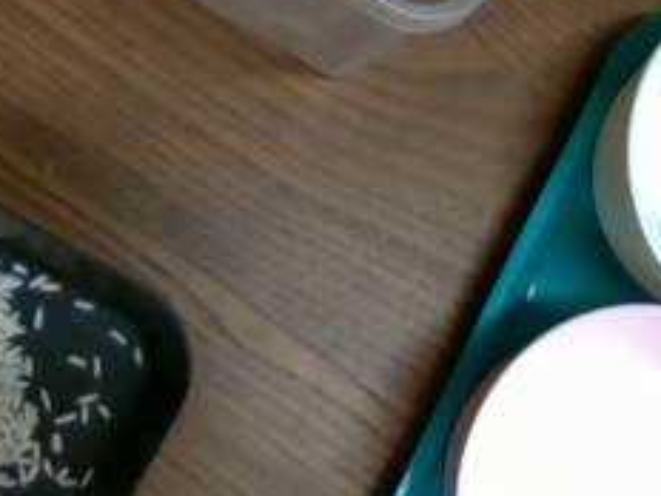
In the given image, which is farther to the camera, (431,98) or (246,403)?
(431,98)

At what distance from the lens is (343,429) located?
314 mm

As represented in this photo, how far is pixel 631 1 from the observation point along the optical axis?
352mm

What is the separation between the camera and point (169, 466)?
300 mm

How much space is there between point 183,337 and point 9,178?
0.076 meters

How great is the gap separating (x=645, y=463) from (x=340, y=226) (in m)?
0.136

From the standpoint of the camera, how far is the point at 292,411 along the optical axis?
0.310 m

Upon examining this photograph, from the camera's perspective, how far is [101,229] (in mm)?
301

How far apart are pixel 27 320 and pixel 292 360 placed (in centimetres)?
8.7

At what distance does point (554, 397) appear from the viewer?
1.054 ft

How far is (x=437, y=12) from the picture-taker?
22.7cm

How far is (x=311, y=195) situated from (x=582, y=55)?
0.382 ft

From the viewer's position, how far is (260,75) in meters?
0.317

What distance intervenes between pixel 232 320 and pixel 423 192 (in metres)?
0.081

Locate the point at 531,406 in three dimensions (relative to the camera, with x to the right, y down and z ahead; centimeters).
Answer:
(6.9, 5.4, 31.9)

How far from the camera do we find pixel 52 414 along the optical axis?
0.945ft

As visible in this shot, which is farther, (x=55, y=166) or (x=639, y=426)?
(x=639, y=426)

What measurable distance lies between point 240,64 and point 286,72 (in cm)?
1.6

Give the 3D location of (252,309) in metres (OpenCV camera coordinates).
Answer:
(-0.026, 0.021, 0.310)

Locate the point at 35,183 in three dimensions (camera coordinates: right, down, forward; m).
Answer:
(-0.096, -0.021, 0.297)
